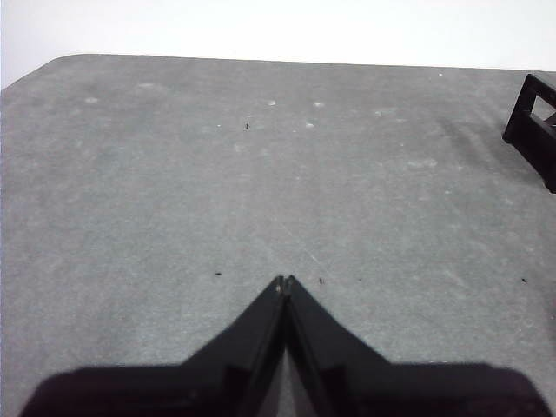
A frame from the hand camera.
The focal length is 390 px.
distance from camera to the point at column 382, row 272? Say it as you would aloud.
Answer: twenty-nine centimetres
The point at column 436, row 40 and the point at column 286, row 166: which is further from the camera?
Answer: the point at column 436, row 40
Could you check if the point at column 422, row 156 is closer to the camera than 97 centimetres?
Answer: yes
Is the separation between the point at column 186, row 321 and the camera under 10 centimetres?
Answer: no
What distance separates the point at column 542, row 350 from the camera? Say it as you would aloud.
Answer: twenty-four centimetres
